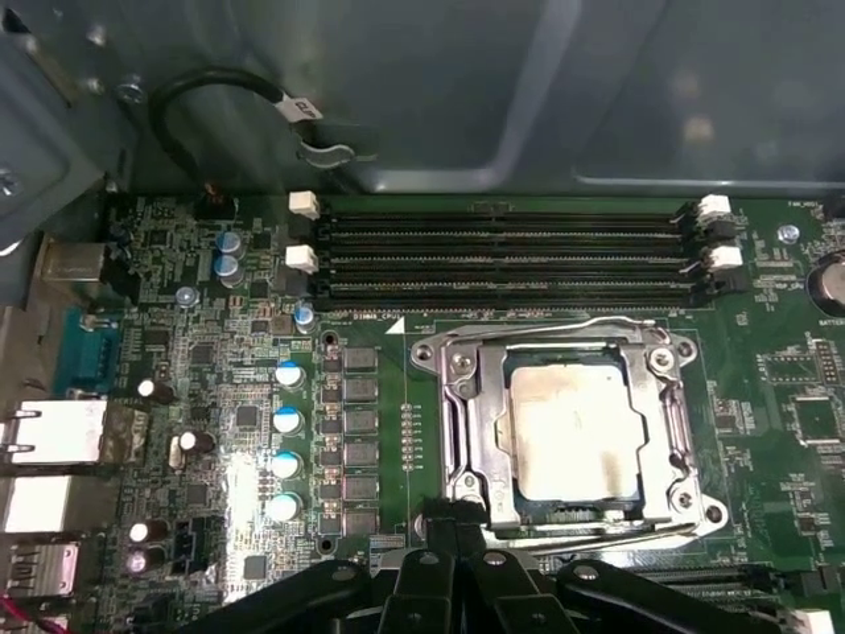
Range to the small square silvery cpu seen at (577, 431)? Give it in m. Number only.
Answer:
0.171
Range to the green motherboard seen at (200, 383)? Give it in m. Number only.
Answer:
0.176
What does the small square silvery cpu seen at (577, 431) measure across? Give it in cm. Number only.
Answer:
5.0
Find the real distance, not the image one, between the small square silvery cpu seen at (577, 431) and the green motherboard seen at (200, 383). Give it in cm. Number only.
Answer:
12.7
